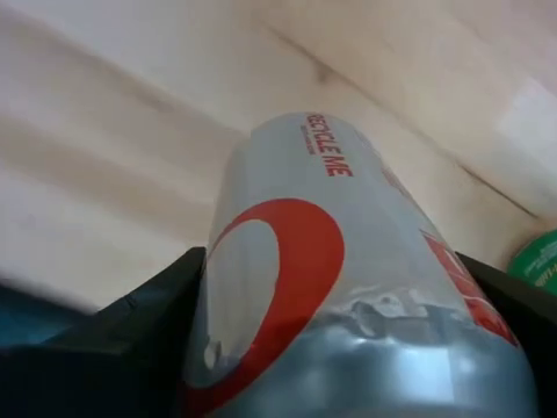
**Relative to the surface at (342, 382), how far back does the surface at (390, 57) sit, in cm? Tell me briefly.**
10.9 cm more distance.

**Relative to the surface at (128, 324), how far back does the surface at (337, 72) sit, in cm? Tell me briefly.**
9.9 cm more distance.

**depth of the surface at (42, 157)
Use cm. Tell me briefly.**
18.6 cm or so.

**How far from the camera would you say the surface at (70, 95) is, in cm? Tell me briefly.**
Roughly 17.2 cm from the viewpoint.

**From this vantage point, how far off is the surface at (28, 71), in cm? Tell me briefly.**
Roughly 16.7 cm from the viewpoint.

